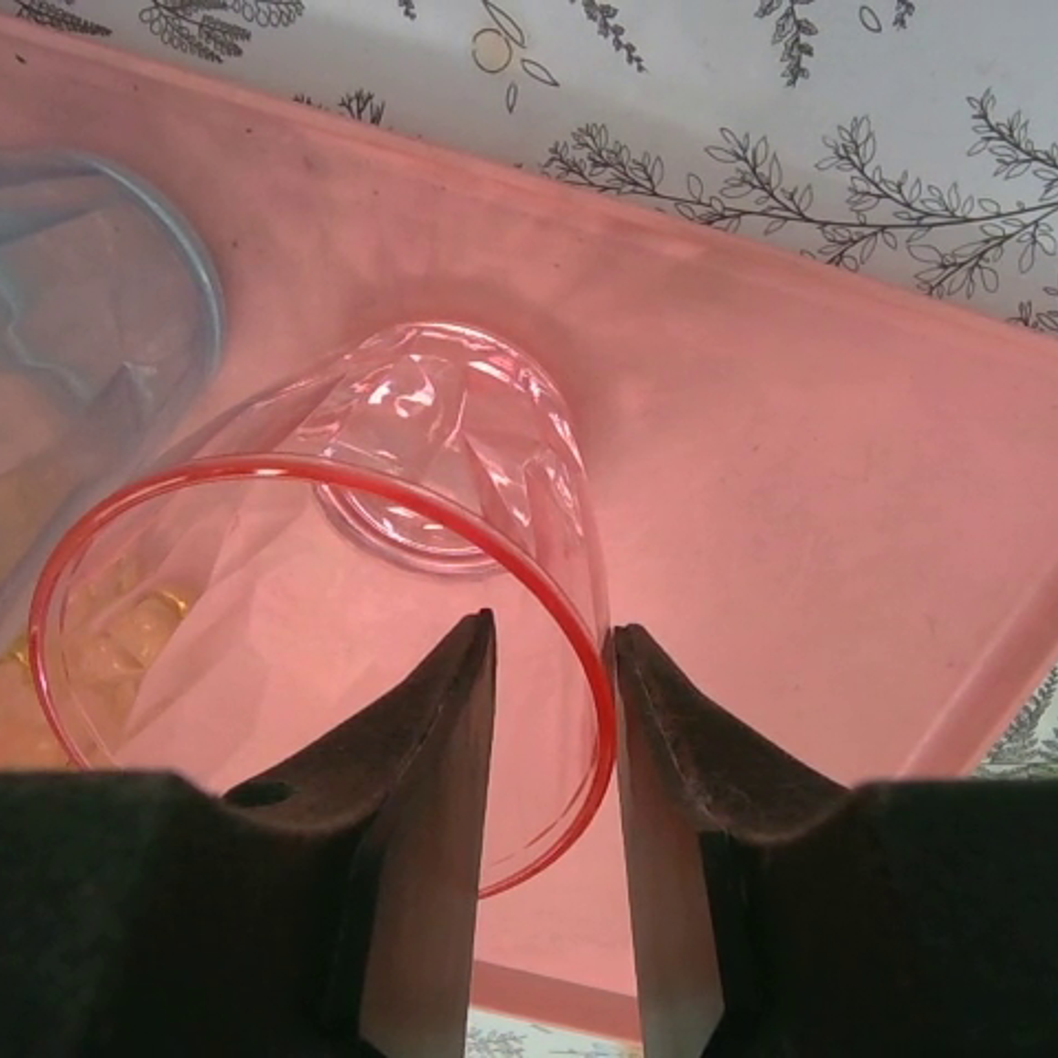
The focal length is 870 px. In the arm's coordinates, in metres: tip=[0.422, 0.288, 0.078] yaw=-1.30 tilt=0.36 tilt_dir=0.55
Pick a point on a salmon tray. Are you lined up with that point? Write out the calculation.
Salmon tray: pixel (887, 508)
Going straight down, the gripper lands at: (581, 483)
Error right in the image: about 0.070 m
Error up in the image: about -0.004 m
Image right, in the arm's axes = (cos(yaw), sin(yaw)) = (cos(-1.30), sin(-1.30)) = (0.267, -0.964)
Image up, in the arm's axes = (-sin(yaw), cos(yaw)) = (0.964, 0.267)
Move = error right * image right + error up * image up = 0.070 * (0.267, -0.964) + (-0.004) * (0.964, 0.267) = (0.015, -0.069) m
Goal = tip + move = (0.422, 0.288) + (0.015, -0.069) = (0.437, 0.219) m
Distance to move = sqrt(0.015^2 + (-0.069)^2) = 0.071 m
Lined up (within 0.02 m)? 0.071 >= 0.02, so no
